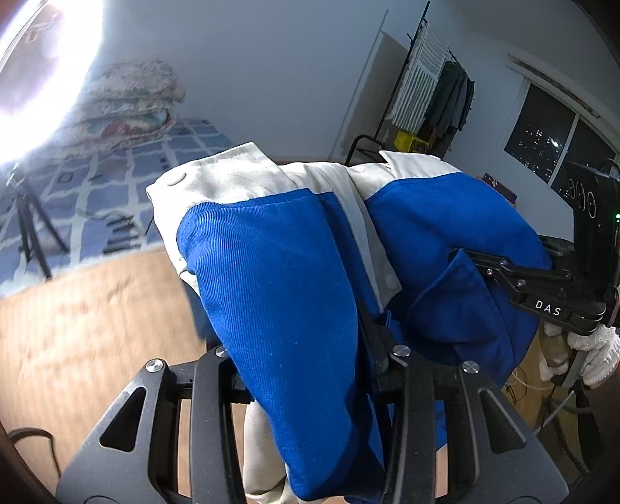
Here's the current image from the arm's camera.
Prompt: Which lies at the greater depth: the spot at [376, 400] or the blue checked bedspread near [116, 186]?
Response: the blue checked bedspread near [116, 186]

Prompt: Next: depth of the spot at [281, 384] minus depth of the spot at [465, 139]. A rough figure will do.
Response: -2315mm

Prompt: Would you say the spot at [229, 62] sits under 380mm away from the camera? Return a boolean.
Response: false

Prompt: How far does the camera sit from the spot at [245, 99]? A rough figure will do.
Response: 1187mm

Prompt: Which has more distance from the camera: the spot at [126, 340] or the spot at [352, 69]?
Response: the spot at [352, 69]

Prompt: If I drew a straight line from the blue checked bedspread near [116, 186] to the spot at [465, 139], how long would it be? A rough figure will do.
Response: 3379mm

